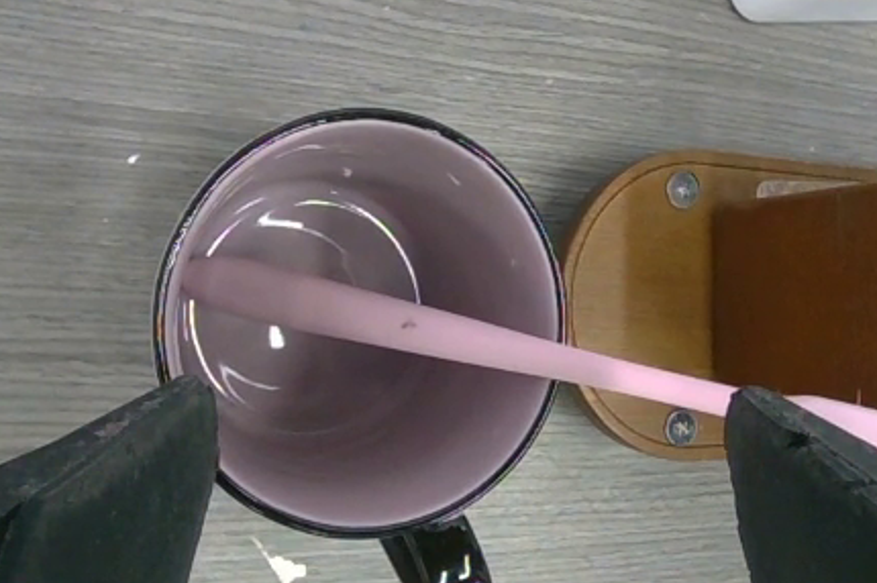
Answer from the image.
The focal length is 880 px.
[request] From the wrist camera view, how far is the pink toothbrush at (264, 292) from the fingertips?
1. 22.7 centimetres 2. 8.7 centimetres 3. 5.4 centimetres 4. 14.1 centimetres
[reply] 2
